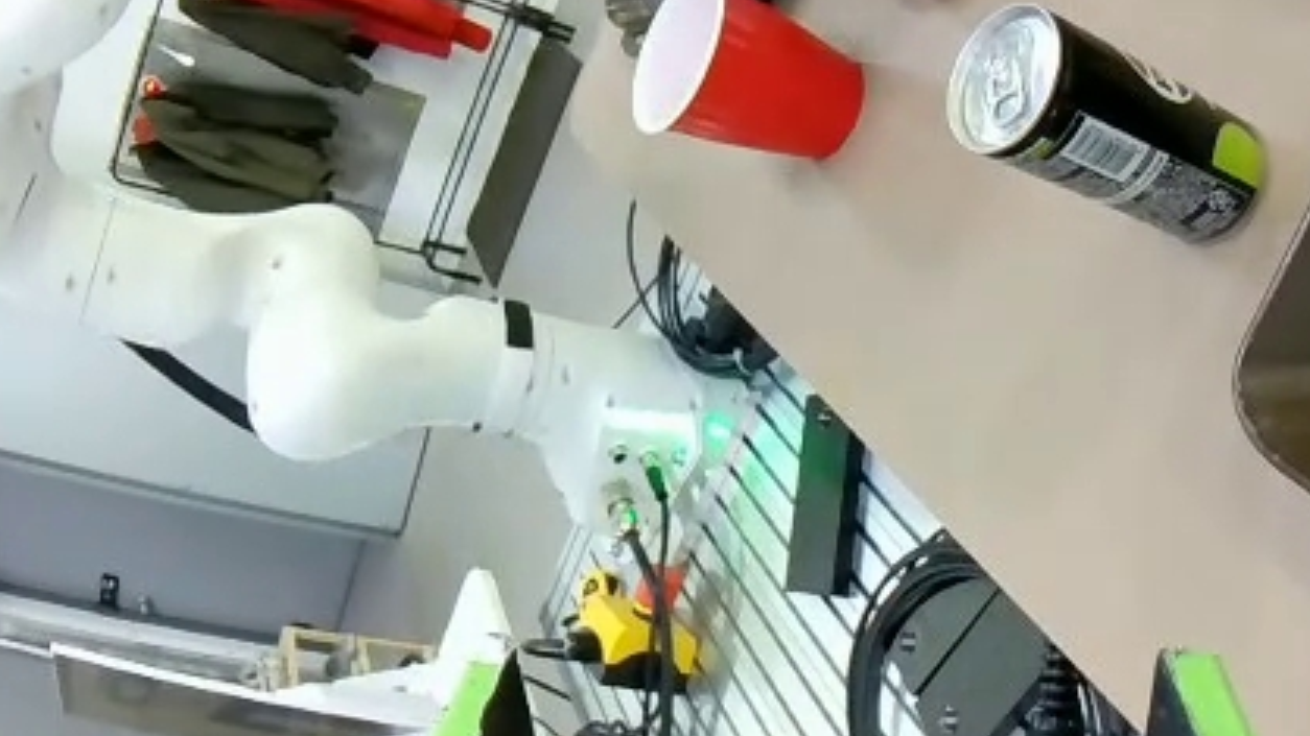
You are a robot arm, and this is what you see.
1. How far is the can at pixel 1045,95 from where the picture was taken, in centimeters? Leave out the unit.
33.8
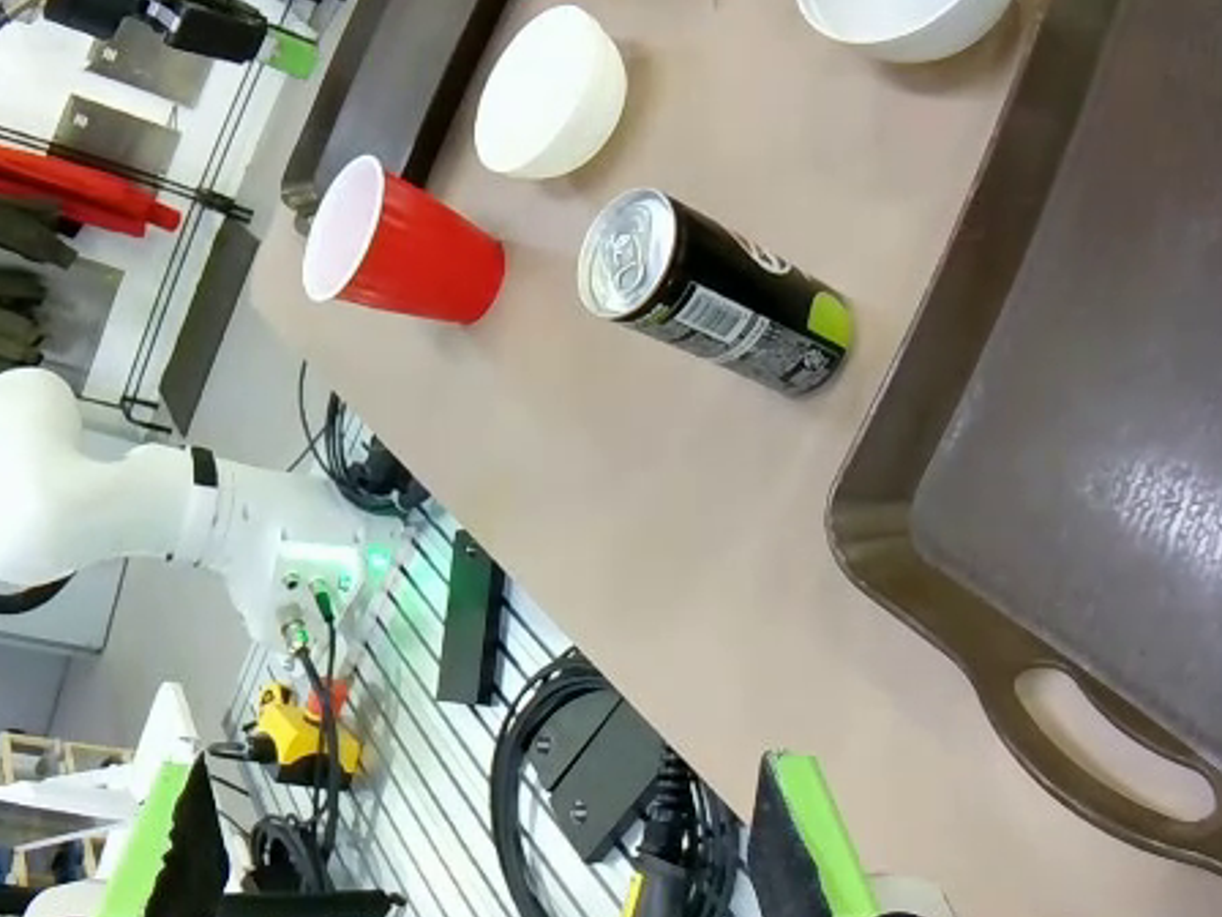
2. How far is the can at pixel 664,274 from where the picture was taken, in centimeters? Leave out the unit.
33.8
